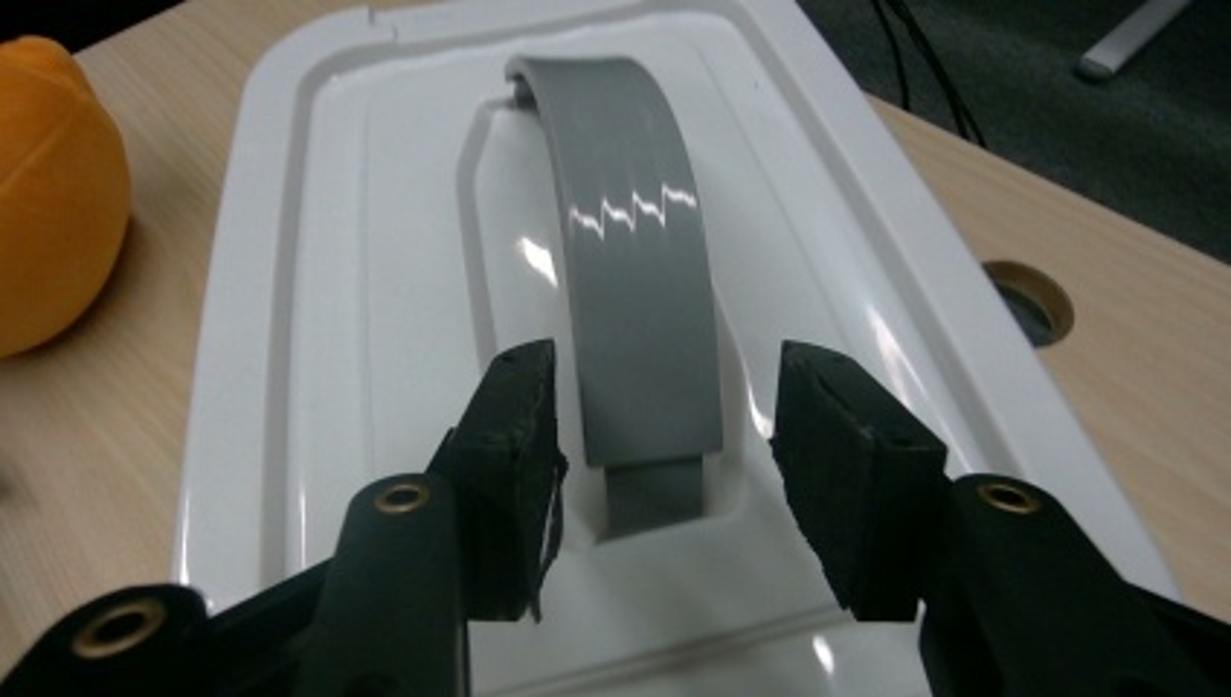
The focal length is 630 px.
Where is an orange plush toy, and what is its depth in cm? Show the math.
Location: (50, 187)
Edge pixels: (65, 47), (65, 329)
Size in the image = 329 - 47 = 282 px
Real size ≈ 12.8 cm
Depth = focal length · real size / size in the image = 630 · 12.8 / 282 = 28.6 cm
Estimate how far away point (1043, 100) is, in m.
1.285
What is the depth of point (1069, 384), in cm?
27.0
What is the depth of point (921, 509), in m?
0.073
